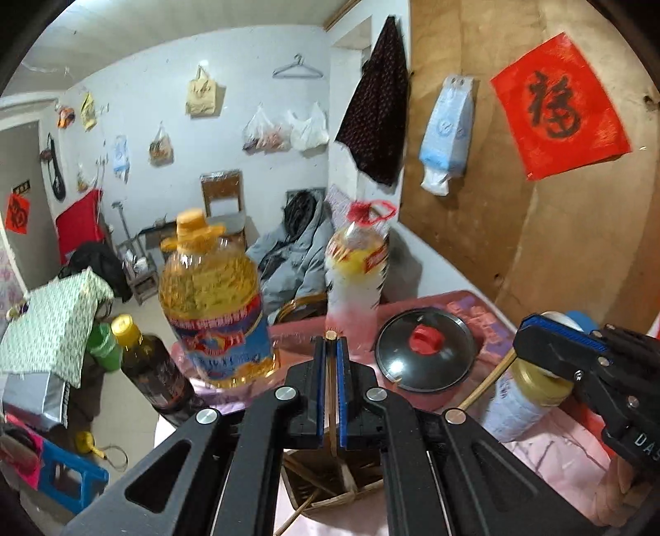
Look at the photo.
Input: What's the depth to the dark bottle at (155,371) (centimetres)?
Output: Its depth is about 24.8 centimetres.
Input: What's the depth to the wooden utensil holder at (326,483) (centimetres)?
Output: Its depth is about 24.8 centimetres.
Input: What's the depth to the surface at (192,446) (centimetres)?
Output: Its depth is about 5.2 centimetres.
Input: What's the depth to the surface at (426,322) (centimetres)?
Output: Its depth is about 41.3 centimetres.
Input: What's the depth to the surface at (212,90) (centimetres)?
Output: Its depth is about 140.5 centimetres.
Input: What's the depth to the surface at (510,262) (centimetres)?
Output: Its depth is about 59.5 centimetres.
